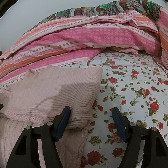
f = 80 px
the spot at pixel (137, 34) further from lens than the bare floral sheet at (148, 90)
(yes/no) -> yes
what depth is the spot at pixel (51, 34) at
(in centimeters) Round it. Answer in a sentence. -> The spot at pixel (51, 34) sits 27 centimeters from the camera.
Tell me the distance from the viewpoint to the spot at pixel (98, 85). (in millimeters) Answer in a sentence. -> The spot at pixel (98, 85) lies at roughly 137 millimeters from the camera.
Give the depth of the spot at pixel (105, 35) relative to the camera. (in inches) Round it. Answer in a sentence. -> The z-distance from the camera to the spot at pixel (105, 35) is 10 inches.
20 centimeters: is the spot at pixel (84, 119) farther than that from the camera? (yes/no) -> no
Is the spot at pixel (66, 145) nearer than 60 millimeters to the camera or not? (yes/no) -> no
